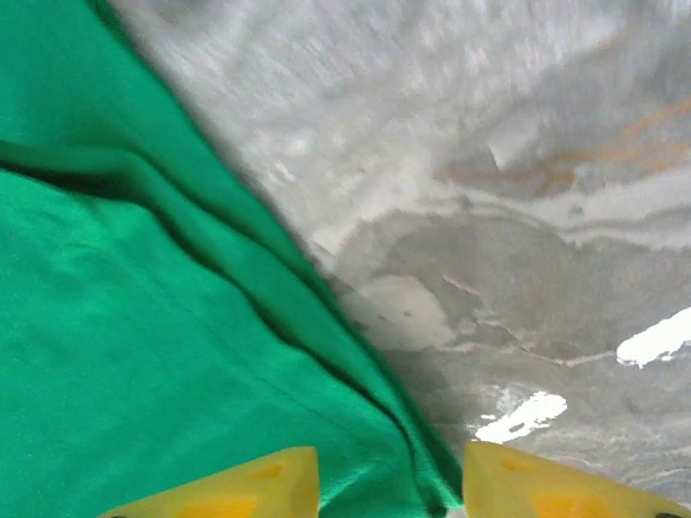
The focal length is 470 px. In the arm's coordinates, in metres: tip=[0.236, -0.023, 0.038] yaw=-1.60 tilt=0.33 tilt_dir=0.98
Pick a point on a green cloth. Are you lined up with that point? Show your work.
Green cloth: pixel (177, 347)
Spot straight below the gripper: (420, 400)
Gap right in the picture ≈ -0.069 m
Gap up in the picture ≈ 0.009 m
Picture right, in the arm's axes = (cos(yaw), sin(yaw)) = (cos(-1.60), sin(-1.60)) = (-0.029, -1.000)
Picture up, in the arm's axes = (-sin(yaw), cos(yaw)) = (1.000, -0.029)
Move = gap right × picture right + gap up × picture up = -0.069 × (-0.029, -1.000) + 0.009 × (1.000, -0.029) = (0.011, 0.069) m
Target = tip + move = (0.236, -0.023) + (0.011, 0.069) = (0.247, 0.046) m
Length of the move = √(0.011² + 0.069²) = 0.070 m
Lined up (within 0.02 m)? 0.070 ≥ 0.02, so no
